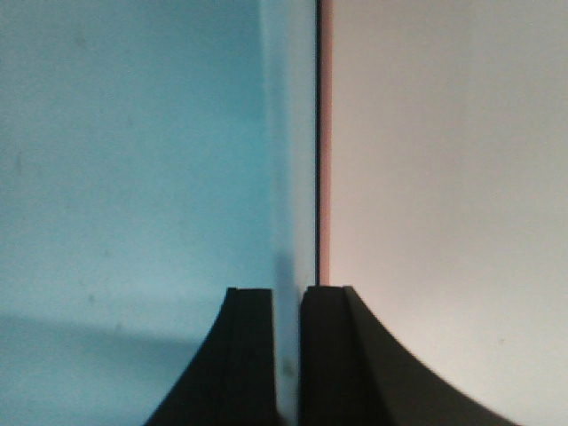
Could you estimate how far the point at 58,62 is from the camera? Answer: 20.1 cm
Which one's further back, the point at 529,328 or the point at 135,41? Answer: the point at 529,328
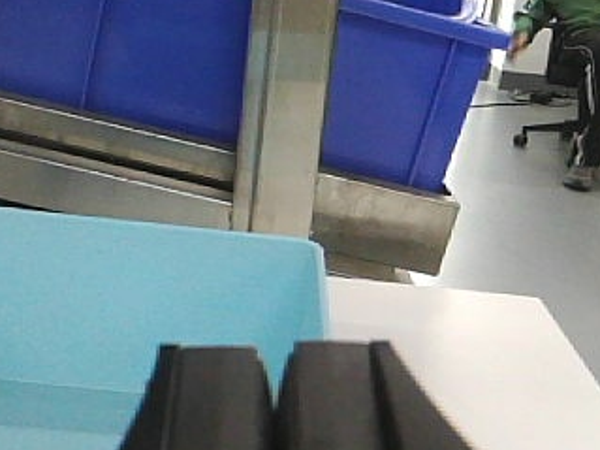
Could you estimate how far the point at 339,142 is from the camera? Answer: 78.9 cm
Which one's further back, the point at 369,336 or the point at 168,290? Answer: the point at 369,336
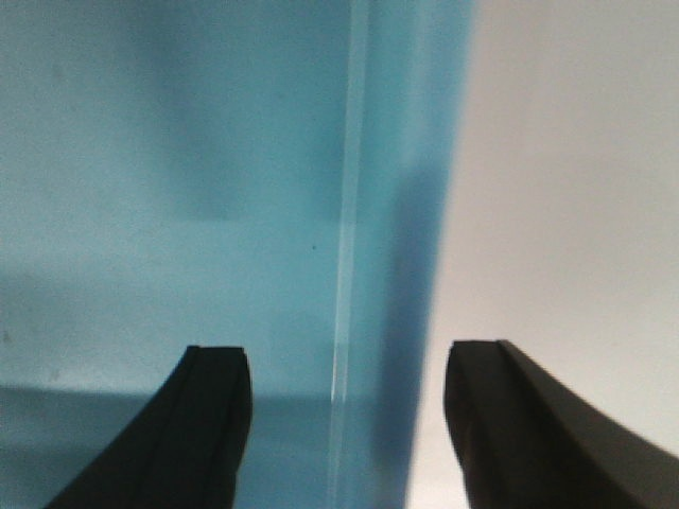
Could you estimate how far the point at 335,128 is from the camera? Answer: 14.5 cm
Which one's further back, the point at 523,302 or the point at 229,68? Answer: the point at 523,302
